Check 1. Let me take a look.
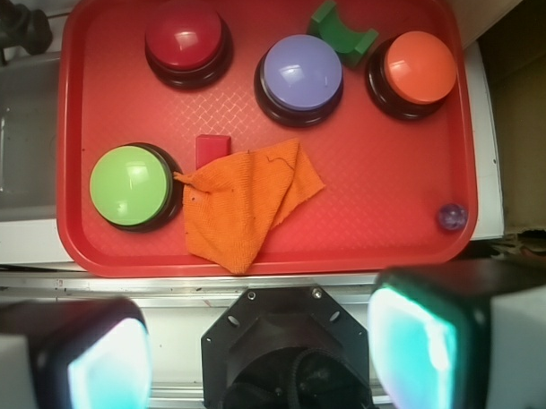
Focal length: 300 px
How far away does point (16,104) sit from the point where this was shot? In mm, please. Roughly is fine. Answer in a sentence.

The distance between the lens and point (16,104) is 310 millimeters.

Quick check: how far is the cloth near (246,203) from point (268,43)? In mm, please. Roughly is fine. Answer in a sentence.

Measured point to point, the cloth near (246,203) and point (268,43) are 175 millimeters apart.

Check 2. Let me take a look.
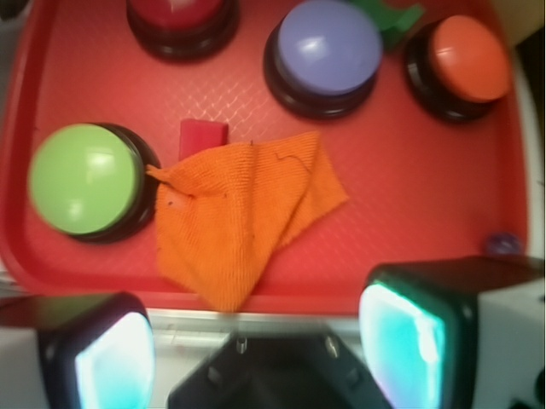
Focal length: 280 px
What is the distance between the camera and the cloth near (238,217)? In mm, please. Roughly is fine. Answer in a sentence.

Judging by eye, the cloth near (238,217) is 196 millimeters from the camera.

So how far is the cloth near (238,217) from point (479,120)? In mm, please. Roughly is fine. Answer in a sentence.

Measured in 3D, the distance from the cloth near (238,217) to point (479,120) is 223 millimeters.

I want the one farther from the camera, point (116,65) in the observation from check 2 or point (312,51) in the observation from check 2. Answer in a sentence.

Of point (116,65) in the observation from check 2 and point (312,51) in the observation from check 2, the more remote from the camera is point (116,65) in the observation from check 2.

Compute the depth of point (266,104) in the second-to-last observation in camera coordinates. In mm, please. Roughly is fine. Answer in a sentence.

The distance from the camera to point (266,104) in the second-to-last observation is 293 millimeters.

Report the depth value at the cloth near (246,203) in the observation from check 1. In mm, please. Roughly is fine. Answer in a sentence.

Seen from the camera, the cloth near (246,203) in the observation from check 1 lies at a depth of 279 millimeters.

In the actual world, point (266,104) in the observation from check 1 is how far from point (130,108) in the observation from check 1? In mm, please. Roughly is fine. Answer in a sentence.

Measured point to point, point (266,104) in the observation from check 1 and point (130,108) in the observation from check 1 are 143 millimeters apart.

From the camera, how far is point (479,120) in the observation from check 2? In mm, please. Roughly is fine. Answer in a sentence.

The z-distance from the camera to point (479,120) in the observation from check 2 is 229 millimeters.

